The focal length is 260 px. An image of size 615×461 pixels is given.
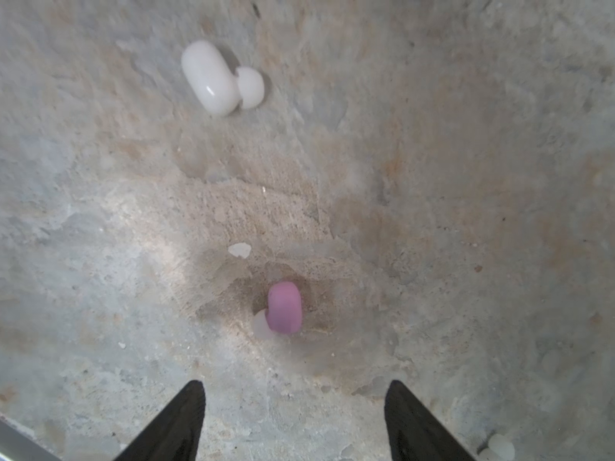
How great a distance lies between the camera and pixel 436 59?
0.113 metres

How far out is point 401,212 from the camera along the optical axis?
122 mm

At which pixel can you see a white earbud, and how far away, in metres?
[221,78], 0.086 metres

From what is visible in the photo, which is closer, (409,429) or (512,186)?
(409,429)

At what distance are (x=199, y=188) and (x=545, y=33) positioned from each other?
154mm

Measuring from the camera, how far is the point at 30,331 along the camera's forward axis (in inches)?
3.85

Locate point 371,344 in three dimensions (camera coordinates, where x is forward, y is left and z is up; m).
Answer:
(0.132, -0.032, -0.055)

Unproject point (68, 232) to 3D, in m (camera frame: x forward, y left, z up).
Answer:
(0.095, 0.094, -0.001)

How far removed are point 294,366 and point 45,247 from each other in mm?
117

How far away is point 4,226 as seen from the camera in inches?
3.55

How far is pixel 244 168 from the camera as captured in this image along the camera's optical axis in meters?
0.105

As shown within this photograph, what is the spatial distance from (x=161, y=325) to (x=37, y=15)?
11.1 cm

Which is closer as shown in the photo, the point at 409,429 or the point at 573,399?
the point at 409,429

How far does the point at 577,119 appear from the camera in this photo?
131 mm

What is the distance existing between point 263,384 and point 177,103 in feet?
0.401

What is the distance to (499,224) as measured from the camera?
13.3 cm

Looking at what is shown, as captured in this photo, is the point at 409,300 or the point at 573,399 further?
the point at 573,399

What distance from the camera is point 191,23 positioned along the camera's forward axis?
9.3 cm

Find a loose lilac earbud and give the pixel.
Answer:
(285,307)
